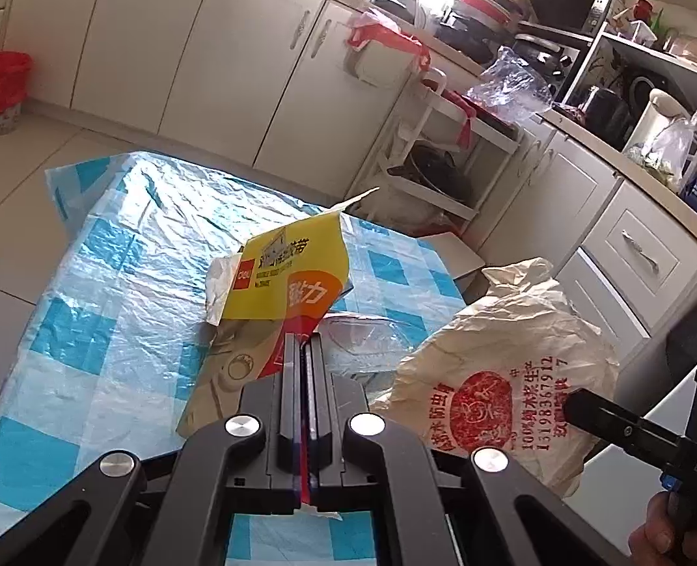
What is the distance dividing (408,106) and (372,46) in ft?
0.797

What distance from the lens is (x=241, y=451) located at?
2.88 inches

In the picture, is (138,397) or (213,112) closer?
(138,397)

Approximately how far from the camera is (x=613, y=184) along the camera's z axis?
2.744 feet

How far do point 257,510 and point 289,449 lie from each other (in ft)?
0.048

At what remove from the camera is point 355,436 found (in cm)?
7.9

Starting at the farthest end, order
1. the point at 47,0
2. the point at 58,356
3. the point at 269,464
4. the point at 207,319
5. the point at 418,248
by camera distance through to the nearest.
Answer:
the point at 47,0 → the point at 418,248 → the point at 207,319 → the point at 58,356 → the point at 269,464

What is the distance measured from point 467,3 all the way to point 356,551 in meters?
1.732

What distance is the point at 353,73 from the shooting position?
1138mm

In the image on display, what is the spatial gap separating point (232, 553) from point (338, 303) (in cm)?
28.3

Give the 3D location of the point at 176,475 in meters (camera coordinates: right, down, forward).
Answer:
(-0.029, 0.036, 0.062)

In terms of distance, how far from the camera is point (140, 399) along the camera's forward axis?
238 millimetres

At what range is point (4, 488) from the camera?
0.138 metres

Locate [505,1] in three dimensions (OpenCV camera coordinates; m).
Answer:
(0.721, -1.152, 1.299)

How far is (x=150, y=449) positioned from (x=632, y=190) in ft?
3.422

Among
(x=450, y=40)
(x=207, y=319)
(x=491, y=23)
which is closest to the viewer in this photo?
(x=207, y=319)

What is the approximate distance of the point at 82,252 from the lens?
11.56 inches

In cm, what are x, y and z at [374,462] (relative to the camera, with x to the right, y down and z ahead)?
(0.6, 3.6, 7.6)

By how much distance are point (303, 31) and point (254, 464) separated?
51.03 inches

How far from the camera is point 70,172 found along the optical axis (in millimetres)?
458

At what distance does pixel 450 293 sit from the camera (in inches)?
22.55

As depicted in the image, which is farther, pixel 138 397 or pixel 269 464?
pixel 138 397

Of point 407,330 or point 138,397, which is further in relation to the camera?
point 407,330
